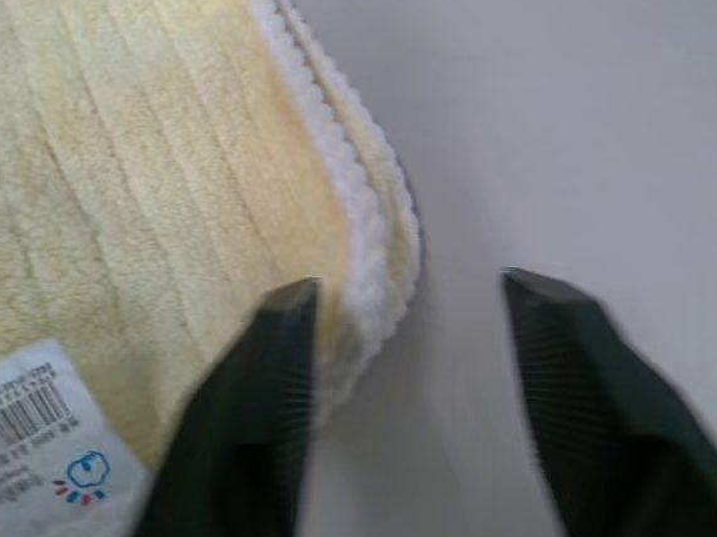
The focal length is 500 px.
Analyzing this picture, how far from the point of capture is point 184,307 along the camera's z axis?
111mm

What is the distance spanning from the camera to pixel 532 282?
9.4cm

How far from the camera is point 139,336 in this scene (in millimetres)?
107

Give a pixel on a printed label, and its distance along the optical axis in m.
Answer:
[34,461], 0.095 m

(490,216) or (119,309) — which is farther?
(490,216)

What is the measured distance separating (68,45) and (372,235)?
10.6 centimetres

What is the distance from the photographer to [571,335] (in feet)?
0.234

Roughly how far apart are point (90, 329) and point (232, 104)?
0.069 meters

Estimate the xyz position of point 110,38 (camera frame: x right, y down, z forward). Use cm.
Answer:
(-7.2, -6.7, 14.2)

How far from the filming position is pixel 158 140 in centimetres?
12.9

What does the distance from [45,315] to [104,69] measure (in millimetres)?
74

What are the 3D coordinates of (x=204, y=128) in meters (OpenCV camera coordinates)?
(-0.041, -0.038, 0.132)

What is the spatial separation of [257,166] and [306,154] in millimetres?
13

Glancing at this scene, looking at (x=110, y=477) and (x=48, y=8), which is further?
(x=48, y=8)

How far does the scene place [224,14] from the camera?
0.484ft

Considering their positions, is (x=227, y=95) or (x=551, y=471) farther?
(x=227, y=95)

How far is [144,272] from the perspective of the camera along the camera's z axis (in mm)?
113

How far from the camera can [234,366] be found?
0.071m
